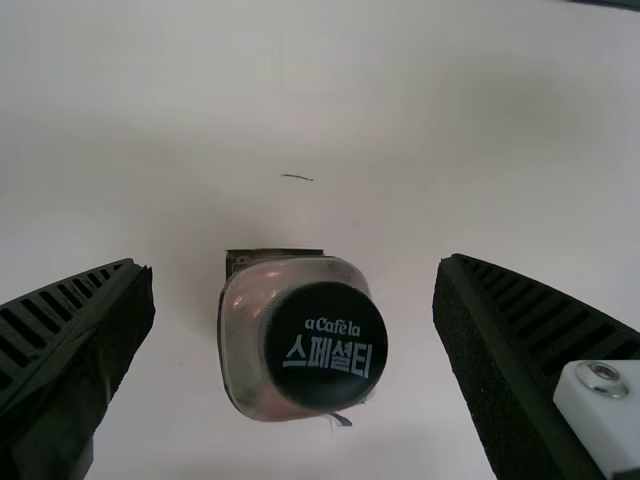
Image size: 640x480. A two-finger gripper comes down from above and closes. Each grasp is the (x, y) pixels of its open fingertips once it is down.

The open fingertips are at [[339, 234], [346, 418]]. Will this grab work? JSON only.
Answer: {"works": true}

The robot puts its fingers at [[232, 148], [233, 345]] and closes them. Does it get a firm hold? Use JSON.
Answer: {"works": false, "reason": "finger_hits_object"}

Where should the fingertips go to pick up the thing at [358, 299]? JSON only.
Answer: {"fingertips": [[294, 234], [308, 440]]}

